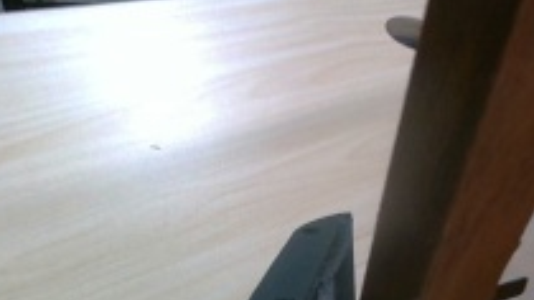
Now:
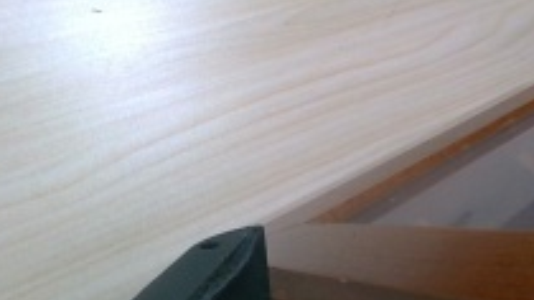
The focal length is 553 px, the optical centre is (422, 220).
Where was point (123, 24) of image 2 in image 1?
[181, 163]
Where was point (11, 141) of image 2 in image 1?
out of view
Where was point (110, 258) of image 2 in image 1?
out of view
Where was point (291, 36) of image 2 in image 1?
[353, 174]
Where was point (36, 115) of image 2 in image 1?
[88, 284]
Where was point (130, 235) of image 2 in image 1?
out of view
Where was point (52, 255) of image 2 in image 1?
out of view
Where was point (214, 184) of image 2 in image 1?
out of view
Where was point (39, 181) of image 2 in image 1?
out of view
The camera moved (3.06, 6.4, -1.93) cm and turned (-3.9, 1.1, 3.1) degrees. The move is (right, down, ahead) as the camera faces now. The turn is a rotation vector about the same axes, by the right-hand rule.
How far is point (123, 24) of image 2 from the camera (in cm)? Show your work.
In image 1: (181, 163)
Lens distortion: small
Without the rotation = (181, 163) rotated by (3.9, -1.1, -3.1) degrees = (162, 138)
Parallax in y = 138 − 24 = 114 px
Pixels from centre = 138 − 220 = -82 px
Depth = (focal length × move down − pixels from centre × move ahead) ÷ parallax = (553 × 6.4 − (-82) × (-1.93)) ÷ 114 = (3539.2 − 158.26) ÷ 114 = 3380.94 ÷ 114 = 29.7 cm
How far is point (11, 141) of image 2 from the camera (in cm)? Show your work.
In image 1: out of view, so can't triangulate
Estimated depth ≈ 22.7 cm
